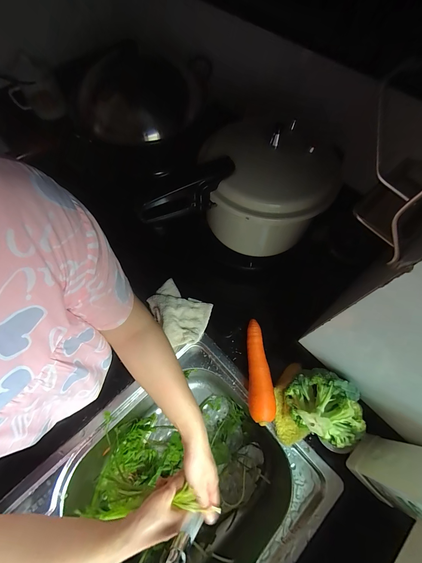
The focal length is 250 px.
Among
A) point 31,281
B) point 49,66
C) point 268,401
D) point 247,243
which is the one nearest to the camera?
point 31,281

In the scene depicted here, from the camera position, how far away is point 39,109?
2.959 ft

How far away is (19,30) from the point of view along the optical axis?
79.3 cm

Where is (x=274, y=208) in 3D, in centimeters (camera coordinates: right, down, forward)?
(10.9, -12.6, 42.4)

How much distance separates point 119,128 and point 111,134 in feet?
0.091

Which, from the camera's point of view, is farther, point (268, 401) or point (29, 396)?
point (268, 401)

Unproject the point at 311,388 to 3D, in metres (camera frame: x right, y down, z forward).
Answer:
(0.177, 0.189, 0.434)

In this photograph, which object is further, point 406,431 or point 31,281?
point 406,431

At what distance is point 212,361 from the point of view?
56.2cm

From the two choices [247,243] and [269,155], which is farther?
[247,243]

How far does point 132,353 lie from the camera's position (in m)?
0.387

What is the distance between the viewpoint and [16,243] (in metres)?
0.190

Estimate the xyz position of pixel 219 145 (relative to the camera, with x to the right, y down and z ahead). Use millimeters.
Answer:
(16, -251, 456)

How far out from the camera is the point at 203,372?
0.668 metres

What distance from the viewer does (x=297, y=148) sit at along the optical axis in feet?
1.489

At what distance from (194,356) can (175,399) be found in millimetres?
188

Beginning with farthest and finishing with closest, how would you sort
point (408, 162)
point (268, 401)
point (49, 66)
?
1. point (49, 66)
2. point (268, 401)
3. point (408, 162)

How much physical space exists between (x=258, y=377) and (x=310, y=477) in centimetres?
20.8

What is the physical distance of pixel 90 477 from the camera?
0.600 metres

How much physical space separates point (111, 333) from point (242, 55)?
0.779 metres

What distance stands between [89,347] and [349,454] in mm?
507

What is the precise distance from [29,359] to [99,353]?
13.2cm

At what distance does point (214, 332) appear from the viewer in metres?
0.577
